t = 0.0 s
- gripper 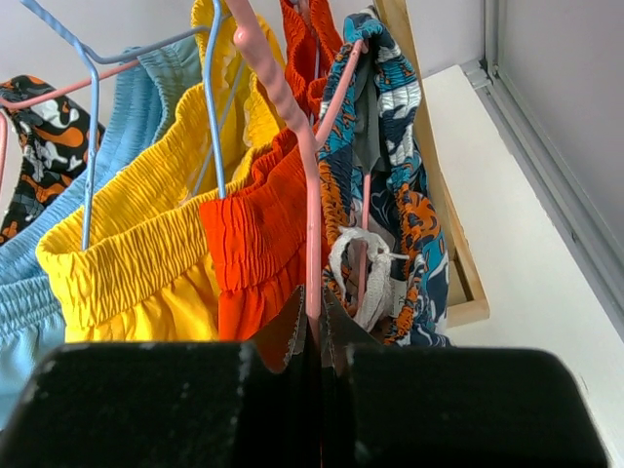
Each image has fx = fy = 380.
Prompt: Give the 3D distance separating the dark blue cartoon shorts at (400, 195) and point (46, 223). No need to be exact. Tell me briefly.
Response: Approximately 28 centimetres.

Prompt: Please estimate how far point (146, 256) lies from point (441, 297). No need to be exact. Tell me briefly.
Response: Close to 18 centimetres.

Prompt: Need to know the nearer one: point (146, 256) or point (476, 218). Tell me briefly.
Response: Point (146, 256), I think.

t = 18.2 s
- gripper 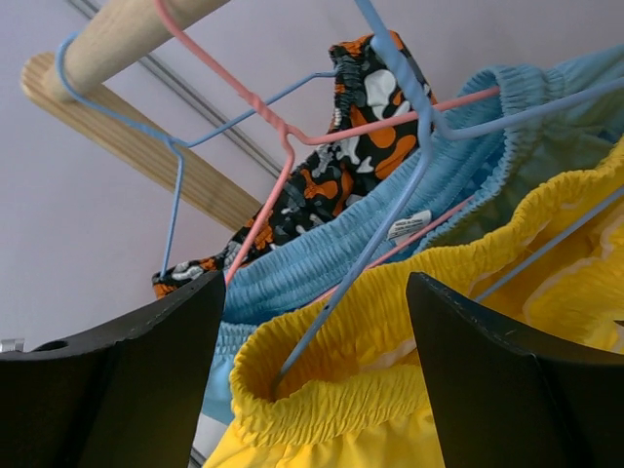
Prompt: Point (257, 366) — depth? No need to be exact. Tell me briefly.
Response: Looks like 18 centimetres.

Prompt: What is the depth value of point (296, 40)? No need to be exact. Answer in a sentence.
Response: It's about 59 centimetres away.

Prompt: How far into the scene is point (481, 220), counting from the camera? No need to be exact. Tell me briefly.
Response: 22 centimetres, roughly.

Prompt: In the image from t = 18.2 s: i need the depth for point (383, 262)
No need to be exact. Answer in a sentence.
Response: Its depth is about 25 centimetres.

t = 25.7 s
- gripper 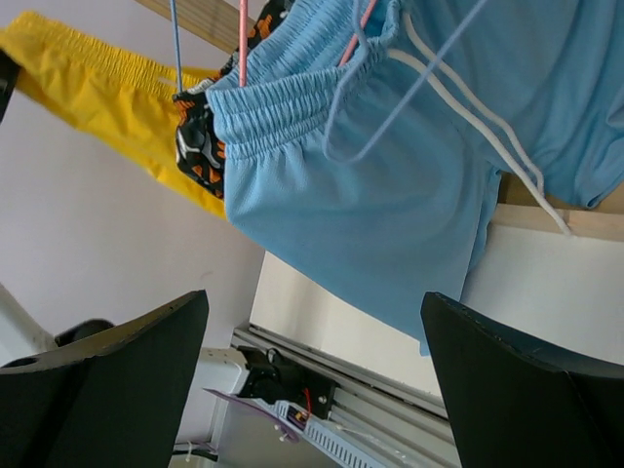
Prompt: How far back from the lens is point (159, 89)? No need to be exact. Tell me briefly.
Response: 47 centimetres.

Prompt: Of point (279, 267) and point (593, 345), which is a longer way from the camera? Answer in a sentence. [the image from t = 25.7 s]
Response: Point (279, 267) is farther.

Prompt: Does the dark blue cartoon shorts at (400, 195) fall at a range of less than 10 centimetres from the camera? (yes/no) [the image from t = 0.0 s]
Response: no

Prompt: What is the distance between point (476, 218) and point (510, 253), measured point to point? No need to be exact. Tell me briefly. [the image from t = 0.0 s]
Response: About 7 centimetres apart.

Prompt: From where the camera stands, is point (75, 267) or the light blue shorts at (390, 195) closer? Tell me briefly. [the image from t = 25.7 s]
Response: The light blue shorts at (390, 195), I think.

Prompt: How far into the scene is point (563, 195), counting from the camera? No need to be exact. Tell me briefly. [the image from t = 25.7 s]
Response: About 45 centimetres.

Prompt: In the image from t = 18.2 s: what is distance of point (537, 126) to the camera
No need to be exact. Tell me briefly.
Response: Depth: 20 centimetres.

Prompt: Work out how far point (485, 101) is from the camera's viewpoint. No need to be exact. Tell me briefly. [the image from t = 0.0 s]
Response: Roughly 67 centimetres from the viewpoint.

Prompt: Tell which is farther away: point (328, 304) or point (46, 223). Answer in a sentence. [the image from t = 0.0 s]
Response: My answer is point (46, 223).

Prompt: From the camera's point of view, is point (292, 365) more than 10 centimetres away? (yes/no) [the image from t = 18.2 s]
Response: yes

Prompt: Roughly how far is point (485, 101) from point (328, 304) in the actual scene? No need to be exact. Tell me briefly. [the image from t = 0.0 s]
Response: About 70 centimetres apart.

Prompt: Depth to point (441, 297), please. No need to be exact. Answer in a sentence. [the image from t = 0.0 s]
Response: I'd say 21 centimetres.

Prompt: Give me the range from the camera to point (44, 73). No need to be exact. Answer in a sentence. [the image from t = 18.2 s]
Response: Point (44, 73) sits about 29 centimetres away.

